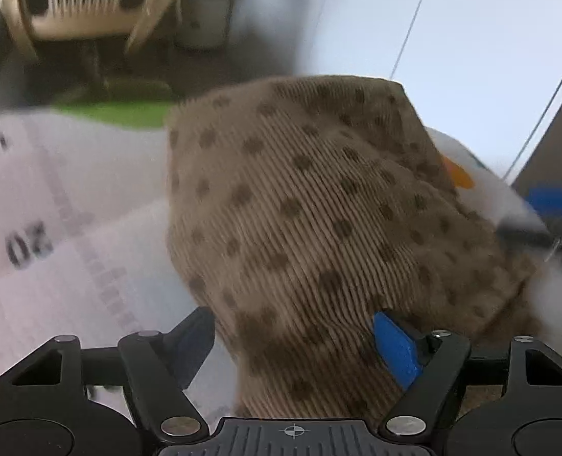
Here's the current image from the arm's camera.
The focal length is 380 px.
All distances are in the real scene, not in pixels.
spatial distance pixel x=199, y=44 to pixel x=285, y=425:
177.7 cm
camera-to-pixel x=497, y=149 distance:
60.4 cm
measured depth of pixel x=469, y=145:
66.2 cm
